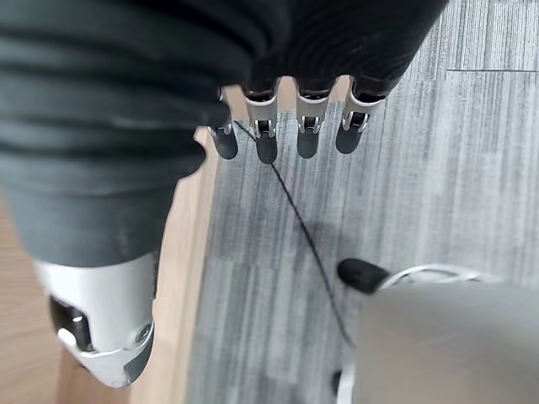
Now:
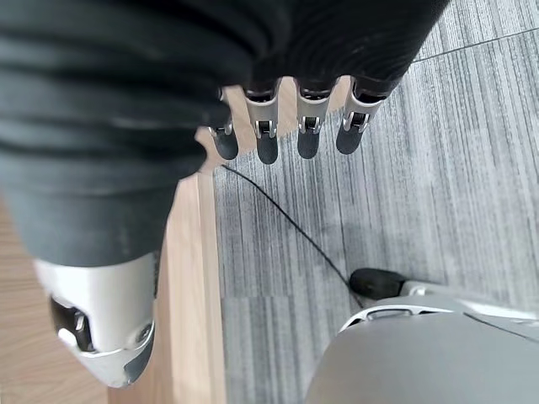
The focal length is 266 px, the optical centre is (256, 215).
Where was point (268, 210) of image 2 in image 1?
[272, 181]
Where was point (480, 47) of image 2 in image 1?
[518, 75]
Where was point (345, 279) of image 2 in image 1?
[334, 264]
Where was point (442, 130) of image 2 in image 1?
[462, 144]
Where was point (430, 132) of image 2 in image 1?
[450, 144]
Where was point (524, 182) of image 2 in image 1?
[521, 211]
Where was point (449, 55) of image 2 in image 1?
[487, 73]
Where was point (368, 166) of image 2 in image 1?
[384, 162]
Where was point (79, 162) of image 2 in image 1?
on the gripper
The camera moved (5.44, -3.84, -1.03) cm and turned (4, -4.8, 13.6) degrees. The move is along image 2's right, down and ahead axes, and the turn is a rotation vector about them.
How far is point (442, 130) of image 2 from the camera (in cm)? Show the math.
Match in image 1: (462, 144)
Lens distortion: small
Corrected for the turn = (462, 144) rotated by (-4, 4.8, -13.6) degrees = (473, 108)
Shift in x = 473 − 442 = 31 px
Pixels from centre = 473 − 256 = 217 px
Depth = (focal length × move right − pixels from centre × move ahead) / shift = (266 × 5.44 − 217 × (-1.03)) / 31 = (1447.04 − (-223.51)) / 31 = 1670.55 / 31 = 53.9 cm
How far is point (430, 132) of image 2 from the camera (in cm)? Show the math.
Match in image 1: (450, 144)
Lens distortion: small
Corrected for the turn = (450, 144) rotated by (-4, 4.8, -13.6) degrees = (460, 112)
Shift in x = 460 − 430 = 30 px
Pixels from centre = 460 − 256 = 204 px
Depth = (focal length × move right − pixels from centre × move ahead) / shift = (266 × 5.44 − 204 × (-1.03)) / 30 = (1447.04 − (-210.12)) / 30 = 1657.16 / 30 = 55.2 cm
